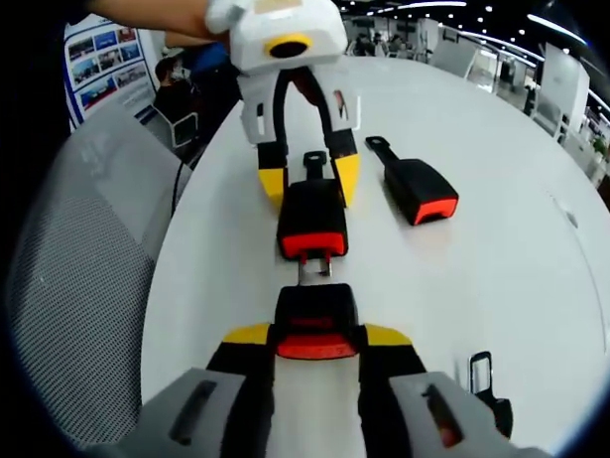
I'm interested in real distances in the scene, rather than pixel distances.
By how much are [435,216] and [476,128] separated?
33.2 cm

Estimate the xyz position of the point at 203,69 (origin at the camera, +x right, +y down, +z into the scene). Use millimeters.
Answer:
(-520, -812, 736)

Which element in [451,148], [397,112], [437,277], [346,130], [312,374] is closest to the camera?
[312,374]

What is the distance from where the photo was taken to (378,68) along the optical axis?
0.69m

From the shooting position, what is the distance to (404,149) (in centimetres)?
24.3

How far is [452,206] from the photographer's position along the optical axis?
14.8cm

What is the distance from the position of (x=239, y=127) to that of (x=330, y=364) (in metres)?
0.41

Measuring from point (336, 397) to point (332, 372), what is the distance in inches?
0.73

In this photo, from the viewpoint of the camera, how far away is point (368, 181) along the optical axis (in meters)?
0.21

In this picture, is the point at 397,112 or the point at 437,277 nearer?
the point at 437,277

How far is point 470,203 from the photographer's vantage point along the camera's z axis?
6.80 inches

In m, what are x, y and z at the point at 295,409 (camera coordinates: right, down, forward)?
(-0.007, 0.114, 0.095)

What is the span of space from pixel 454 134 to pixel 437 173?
0.20 meters

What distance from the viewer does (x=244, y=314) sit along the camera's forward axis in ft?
0.47

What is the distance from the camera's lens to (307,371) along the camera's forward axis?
112 millimetres

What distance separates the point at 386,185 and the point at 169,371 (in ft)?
0.89

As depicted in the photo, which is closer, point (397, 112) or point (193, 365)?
point (193, 365)

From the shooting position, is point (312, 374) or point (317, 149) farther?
point (317, 149)

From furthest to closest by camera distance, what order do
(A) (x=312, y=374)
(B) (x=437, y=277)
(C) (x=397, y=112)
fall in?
(C) (x=397, y=112), (B) (x=437, y=277), (A) (x=312, y=374)

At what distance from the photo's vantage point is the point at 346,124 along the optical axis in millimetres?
152

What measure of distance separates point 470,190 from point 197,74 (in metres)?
1.22

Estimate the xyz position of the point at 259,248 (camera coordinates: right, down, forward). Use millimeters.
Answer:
(-39, 17, 178)

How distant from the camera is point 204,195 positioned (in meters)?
0.24
